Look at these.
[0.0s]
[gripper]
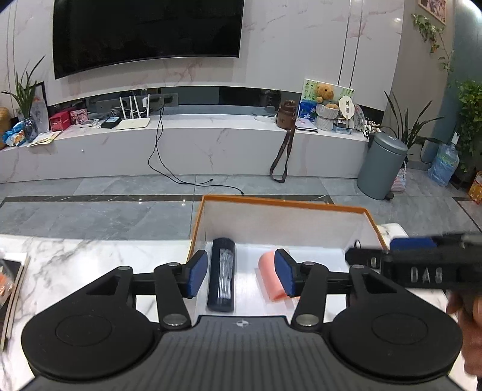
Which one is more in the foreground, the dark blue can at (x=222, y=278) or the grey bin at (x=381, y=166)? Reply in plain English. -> Should be the dark blue can.
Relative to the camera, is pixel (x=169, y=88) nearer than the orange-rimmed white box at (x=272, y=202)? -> no
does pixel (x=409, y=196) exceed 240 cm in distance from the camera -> no
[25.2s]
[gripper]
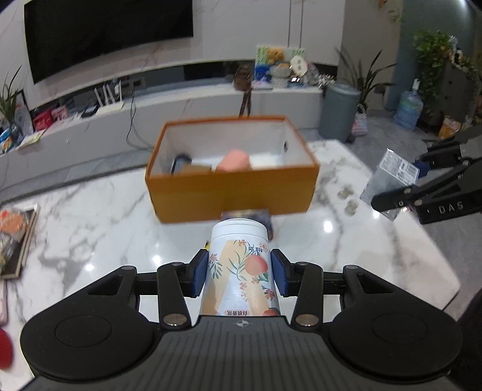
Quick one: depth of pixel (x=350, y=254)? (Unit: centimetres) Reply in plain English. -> Somewhere near 36.1 cm.
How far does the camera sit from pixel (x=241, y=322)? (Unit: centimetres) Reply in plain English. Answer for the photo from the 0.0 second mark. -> Roughly 6.1 cm from the viewpoint.
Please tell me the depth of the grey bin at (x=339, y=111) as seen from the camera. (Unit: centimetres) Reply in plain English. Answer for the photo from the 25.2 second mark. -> Around 130.5 cm.
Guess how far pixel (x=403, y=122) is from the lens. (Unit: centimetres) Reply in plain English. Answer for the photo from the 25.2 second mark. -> Somewhere near 182.6 cm.
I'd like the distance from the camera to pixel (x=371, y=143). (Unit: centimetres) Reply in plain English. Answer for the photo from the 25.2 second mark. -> Looks like 150.1 cm.
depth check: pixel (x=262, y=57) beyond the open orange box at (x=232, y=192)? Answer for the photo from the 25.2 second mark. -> yes
